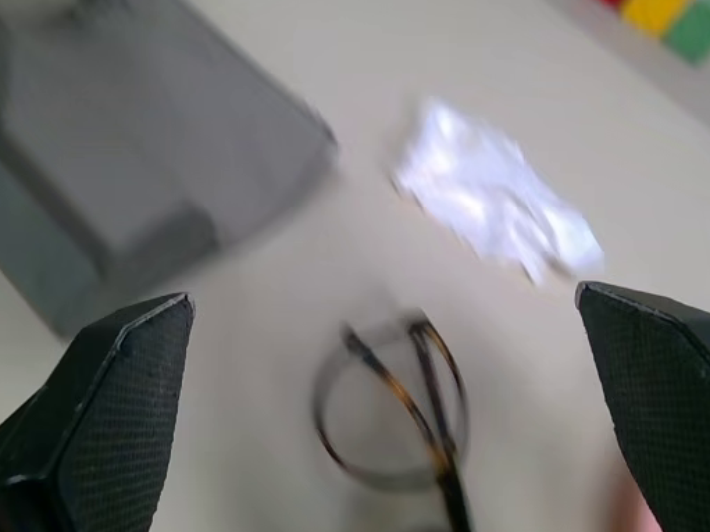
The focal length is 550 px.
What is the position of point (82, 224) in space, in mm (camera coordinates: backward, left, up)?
(-189, 96, 15)

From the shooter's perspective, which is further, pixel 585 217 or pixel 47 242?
pixel 585 217

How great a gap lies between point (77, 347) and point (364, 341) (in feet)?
0.451

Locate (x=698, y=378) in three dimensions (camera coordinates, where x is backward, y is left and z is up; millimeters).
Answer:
(-69, -42, -14)

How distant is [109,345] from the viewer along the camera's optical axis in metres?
0.068

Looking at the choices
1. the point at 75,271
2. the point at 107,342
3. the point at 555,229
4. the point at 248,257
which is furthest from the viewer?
the point at 555,229

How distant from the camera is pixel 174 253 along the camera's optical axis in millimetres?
194

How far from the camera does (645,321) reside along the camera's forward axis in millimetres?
81

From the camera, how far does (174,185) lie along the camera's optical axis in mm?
213

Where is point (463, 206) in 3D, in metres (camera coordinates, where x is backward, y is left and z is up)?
(-0.256, -0.050, 0.027)

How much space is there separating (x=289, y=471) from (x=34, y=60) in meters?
0.199

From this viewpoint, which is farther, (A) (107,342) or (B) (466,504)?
(B) (466,504)

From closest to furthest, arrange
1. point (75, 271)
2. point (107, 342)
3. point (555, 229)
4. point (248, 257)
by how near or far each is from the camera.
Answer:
point (107, 342), point (75, 271), point (248, 257), point (555, 229)

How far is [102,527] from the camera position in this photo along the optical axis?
0.203 ft

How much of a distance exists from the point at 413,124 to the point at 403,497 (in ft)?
0.630

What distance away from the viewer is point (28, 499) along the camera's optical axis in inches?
2.11

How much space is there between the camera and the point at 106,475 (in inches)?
2.49

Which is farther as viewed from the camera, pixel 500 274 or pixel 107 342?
pixel 500 274

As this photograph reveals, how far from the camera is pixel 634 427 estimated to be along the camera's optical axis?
8.5 centimetres

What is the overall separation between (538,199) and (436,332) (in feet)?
0.368

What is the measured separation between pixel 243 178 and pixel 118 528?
178mm

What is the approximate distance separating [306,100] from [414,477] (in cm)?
18.5

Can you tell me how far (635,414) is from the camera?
84 millimetres
